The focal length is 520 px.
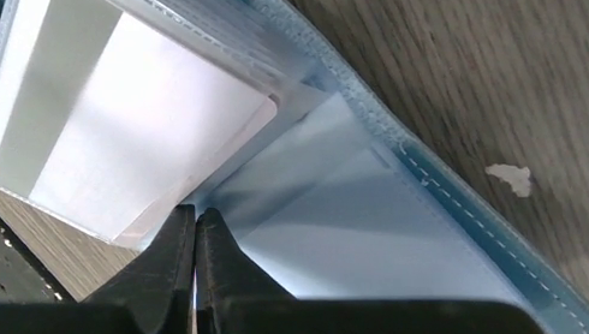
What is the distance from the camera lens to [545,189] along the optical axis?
121mm

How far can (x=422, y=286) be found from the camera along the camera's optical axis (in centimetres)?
13.7

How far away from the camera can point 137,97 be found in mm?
107

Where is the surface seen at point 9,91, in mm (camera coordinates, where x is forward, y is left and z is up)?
(111, 66, 17)

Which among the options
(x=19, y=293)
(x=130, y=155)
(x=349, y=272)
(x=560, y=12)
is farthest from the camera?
(x=19, y=293)

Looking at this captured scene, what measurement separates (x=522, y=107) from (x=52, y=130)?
103 millimetres

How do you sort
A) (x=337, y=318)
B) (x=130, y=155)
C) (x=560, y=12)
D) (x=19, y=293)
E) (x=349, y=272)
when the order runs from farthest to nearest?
(x=19, y=293)
(x=349, y=272)
(x=130, y=155)
(x=560, y=12)
(x=337, y=318)

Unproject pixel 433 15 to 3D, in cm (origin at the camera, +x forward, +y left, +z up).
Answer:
(10.3, -2.6, 2.9)

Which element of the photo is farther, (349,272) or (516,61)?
(349,272)

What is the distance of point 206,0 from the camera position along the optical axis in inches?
3.89

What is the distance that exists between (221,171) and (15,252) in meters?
0.148

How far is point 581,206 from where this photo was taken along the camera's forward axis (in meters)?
0.122

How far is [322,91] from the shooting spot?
0.110 m

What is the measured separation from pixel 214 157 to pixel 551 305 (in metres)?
0.083

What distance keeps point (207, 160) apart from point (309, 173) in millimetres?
25

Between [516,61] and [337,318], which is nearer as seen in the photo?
[337,318]

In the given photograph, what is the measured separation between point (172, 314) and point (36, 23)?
0.065 m

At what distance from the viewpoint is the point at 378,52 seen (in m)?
0.111

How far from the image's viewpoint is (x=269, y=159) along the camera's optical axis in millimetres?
126

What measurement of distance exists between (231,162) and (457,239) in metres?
0.054

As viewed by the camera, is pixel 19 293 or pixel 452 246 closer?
pixel 452 246

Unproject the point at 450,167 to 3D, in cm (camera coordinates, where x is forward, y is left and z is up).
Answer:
(11.8, -3.2, 0.0)

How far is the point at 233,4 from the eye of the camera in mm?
102
